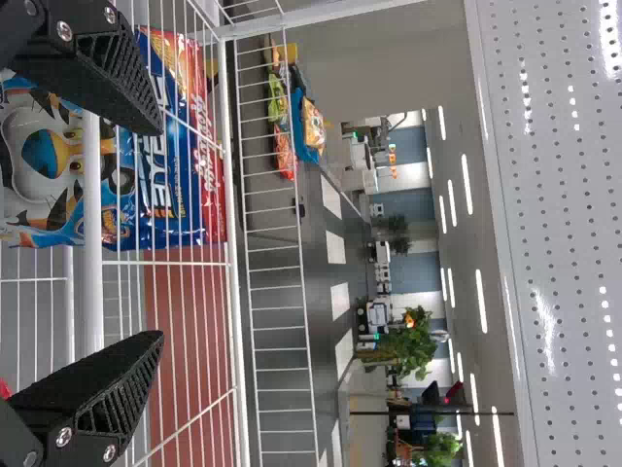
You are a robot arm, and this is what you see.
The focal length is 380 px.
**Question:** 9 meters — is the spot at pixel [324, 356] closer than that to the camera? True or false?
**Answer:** true

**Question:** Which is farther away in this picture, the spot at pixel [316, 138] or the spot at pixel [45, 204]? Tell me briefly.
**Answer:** Looks like the spot at pixel [316, 138].

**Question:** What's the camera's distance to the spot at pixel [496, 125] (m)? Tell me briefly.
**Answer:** About 0.47 meters.

